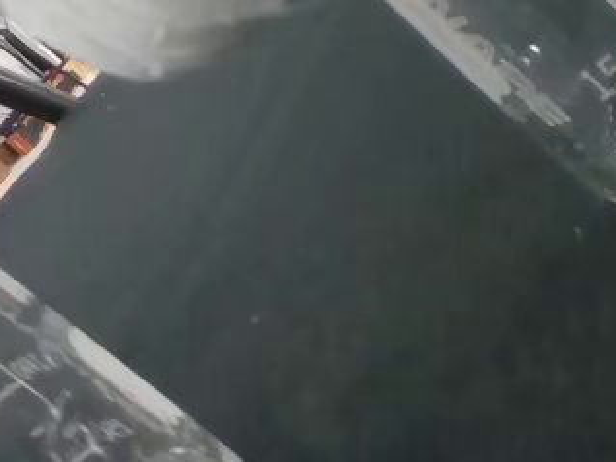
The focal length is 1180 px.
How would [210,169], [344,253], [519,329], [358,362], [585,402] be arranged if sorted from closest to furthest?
[585,402] < [519,329] < [358,362] < [344,253] < [210,169]

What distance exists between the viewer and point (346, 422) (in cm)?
18.3

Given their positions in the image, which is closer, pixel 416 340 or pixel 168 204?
pixel 416 340

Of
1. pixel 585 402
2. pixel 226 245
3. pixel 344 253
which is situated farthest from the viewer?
pixel 226 245

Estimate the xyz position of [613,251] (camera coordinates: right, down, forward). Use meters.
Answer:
(0.043, 0.003, 0.164)

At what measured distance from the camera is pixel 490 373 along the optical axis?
16.4 centimetres

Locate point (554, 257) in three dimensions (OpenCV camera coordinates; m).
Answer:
(0.036, 0.004, 0.174)

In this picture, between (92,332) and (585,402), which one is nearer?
(585,402)

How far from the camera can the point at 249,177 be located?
315 mm

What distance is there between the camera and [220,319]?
25.5 centimetres

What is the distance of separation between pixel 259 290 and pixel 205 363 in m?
0.020

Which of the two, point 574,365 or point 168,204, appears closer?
point 574,365

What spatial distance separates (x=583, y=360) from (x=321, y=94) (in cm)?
18.0

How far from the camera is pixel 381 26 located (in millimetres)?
325

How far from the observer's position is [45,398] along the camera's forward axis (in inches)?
6.20

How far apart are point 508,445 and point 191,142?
0.253 m

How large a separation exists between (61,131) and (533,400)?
1.599ft

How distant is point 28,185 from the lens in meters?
0.560

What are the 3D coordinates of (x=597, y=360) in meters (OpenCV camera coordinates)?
(0.037, 0.016, 0.149)

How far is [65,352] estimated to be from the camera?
163 millimetres

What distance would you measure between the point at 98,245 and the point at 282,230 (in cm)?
12.8

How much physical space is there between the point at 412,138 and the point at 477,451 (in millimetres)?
108

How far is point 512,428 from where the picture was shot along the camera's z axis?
15.1 centimetres
